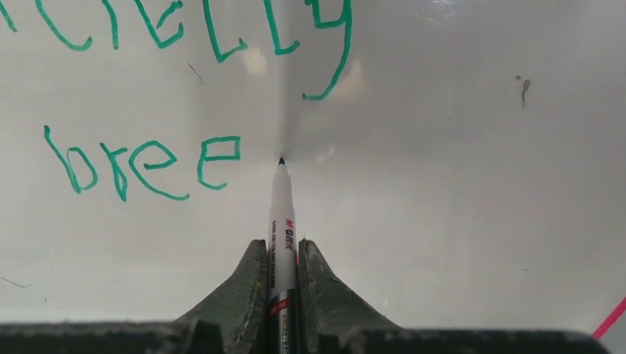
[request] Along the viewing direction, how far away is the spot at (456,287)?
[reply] 0.246 m
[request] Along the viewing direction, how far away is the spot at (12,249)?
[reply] 0.234 m
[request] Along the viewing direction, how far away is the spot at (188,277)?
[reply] 0.245 m
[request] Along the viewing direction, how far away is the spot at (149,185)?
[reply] 0.204 m
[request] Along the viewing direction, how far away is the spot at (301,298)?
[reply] 0.092 m
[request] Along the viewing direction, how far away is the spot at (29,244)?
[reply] 0.231 m
